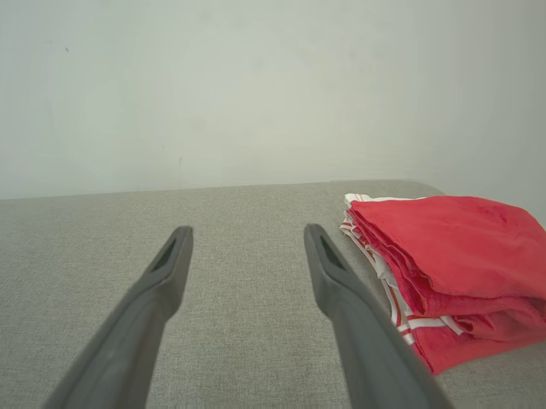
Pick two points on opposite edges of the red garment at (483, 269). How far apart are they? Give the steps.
True span ~ 15.3 cm
Endpoints: (463, 197), (505, 350)
Span in pixels = sqrt((505 - 463)**2 + (350 - 197)**2) = 159 px
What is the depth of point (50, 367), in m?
0.219
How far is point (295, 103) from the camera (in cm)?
59.7
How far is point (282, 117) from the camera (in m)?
0.611
